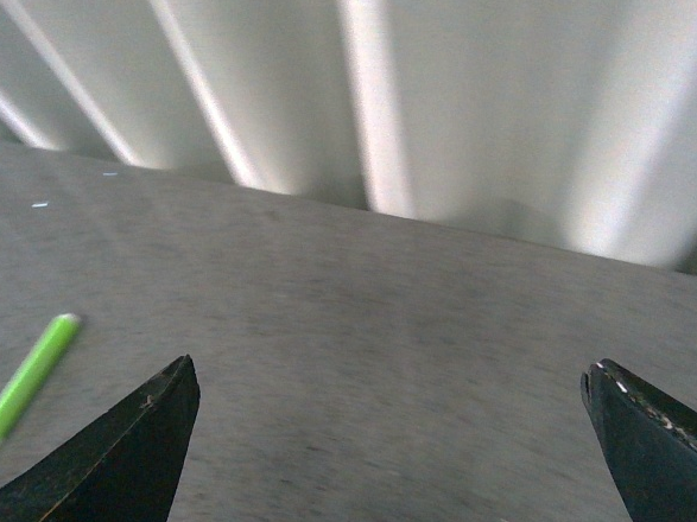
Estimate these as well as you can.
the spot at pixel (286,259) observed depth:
394 millimeters.
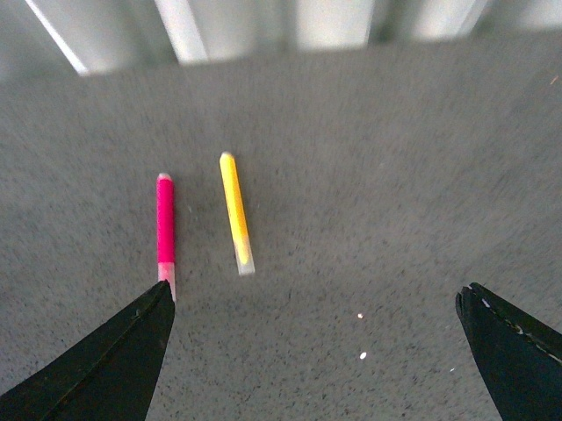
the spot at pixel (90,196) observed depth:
375 millimeters.
